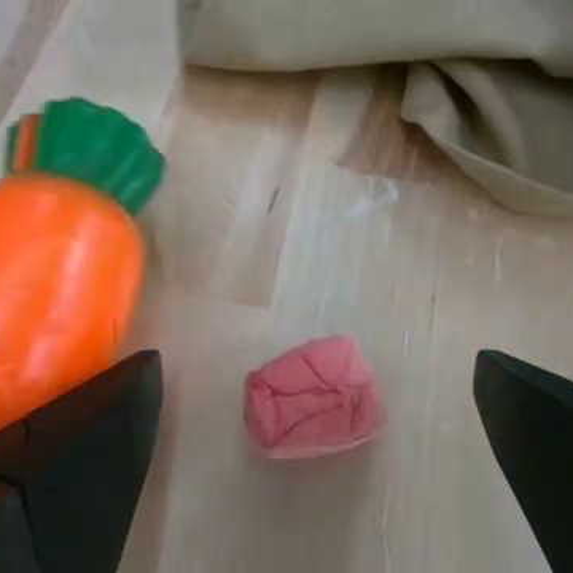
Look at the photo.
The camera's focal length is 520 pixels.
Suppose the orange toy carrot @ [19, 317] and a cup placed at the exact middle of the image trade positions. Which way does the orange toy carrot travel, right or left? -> right
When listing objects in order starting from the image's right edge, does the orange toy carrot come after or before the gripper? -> after
